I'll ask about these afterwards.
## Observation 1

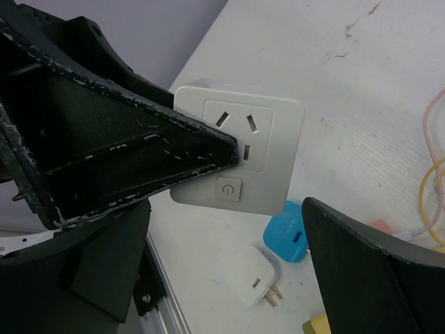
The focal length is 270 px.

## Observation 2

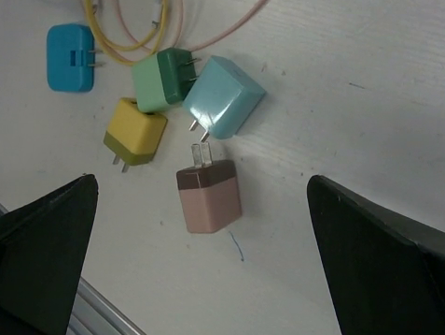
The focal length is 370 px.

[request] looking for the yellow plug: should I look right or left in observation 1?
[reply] right
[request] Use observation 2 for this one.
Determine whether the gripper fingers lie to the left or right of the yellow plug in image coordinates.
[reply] right
